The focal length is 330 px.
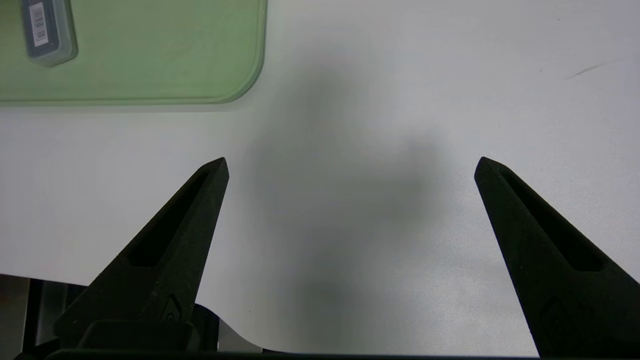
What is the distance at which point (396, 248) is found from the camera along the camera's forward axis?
0.676 feet

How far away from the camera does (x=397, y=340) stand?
20.4 cm

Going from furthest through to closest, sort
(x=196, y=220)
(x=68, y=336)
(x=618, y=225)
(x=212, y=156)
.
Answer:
(x=212, y=156) > (x=618, y=225) > (x=196, y=220) > (x=68, y=336)

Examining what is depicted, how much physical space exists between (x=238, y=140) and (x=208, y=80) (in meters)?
0.05

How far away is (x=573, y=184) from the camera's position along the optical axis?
0.18 metres

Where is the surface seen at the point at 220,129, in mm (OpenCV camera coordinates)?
(-75, -38, 236)

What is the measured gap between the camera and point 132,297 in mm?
65

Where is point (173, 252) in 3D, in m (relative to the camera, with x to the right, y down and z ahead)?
(-0.036, 0.017, 0.077)

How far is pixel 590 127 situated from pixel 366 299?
167 mm

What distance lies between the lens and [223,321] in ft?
0.76

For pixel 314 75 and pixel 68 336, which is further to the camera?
pixel 314 75

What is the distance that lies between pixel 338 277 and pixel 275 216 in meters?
0.06

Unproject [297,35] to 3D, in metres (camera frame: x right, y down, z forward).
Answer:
(-0.017, -0.102, 0.225)

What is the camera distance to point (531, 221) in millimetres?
82

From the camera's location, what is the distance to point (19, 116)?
0.28 meters

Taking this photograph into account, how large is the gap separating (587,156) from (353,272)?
15.3 cm

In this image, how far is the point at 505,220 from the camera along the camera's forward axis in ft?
0.31

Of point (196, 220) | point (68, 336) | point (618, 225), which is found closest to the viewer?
point (68, 336)

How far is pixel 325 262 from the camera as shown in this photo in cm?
21.6

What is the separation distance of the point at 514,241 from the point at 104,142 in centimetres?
28.8

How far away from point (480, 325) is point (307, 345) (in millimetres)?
110

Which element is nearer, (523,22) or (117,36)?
(523,22)
